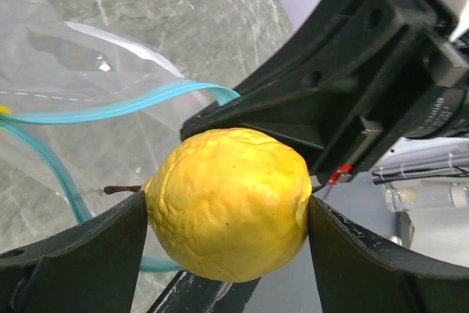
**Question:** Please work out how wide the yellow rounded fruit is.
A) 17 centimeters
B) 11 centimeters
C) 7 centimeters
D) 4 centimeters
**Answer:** C) 7 centimeters

